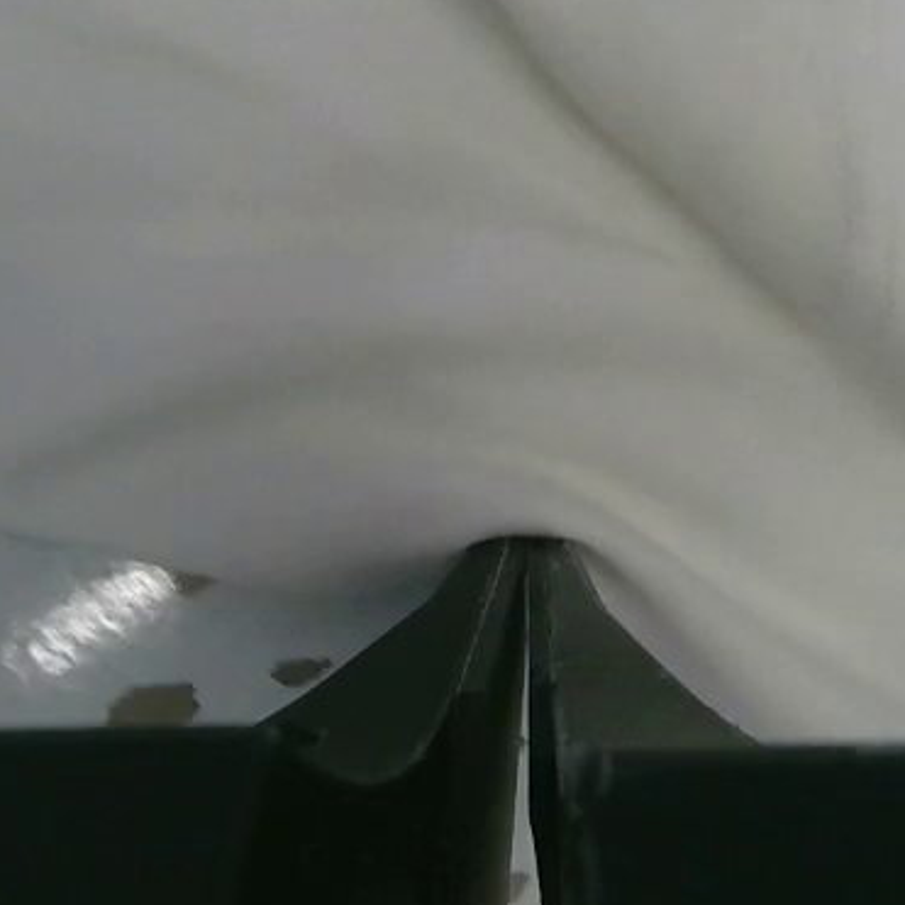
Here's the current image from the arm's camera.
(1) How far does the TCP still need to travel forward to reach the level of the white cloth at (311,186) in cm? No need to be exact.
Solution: Roughly 2 centimeters
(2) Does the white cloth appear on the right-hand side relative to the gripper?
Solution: No
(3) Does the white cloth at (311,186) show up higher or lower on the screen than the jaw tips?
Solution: Higher
